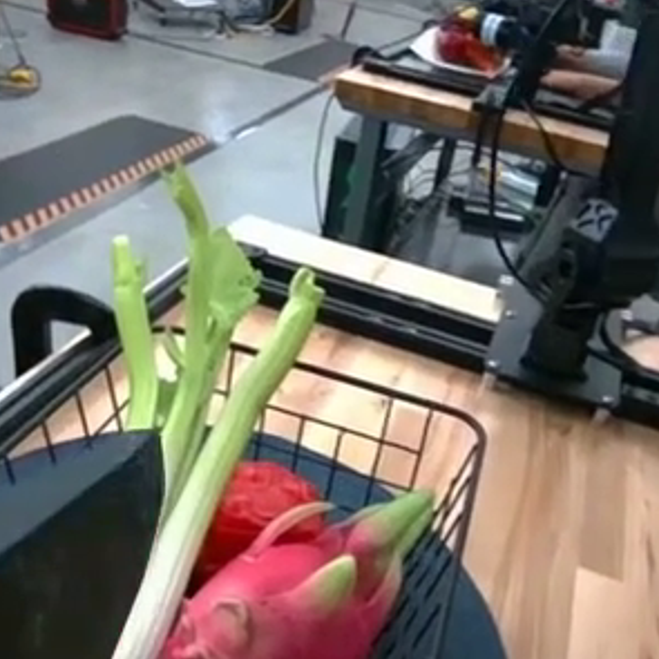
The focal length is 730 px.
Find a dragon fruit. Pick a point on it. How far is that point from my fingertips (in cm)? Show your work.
Where the fingertips would meet: at (444, 470), depth ≈ 11.0 cm
Dragon fruit: at (271, 640), depth ≈ 33.2 cm
Ahead = object depth - fingertip depth = 33.2 - 11.0 = 22.2 cm
Right of the fingertips ≈ -5.9 cm
Down from the fingertips ≈ 11.8 cm
Straight-line distance = sqrt(ahead^2 + right^2 + down^2) = sqrt(22.2^2 + (-5.9)^2 + 11.8^2) = 25.8 cm
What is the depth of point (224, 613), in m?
0.334
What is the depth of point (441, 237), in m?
2.743
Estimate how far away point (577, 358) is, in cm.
67.1
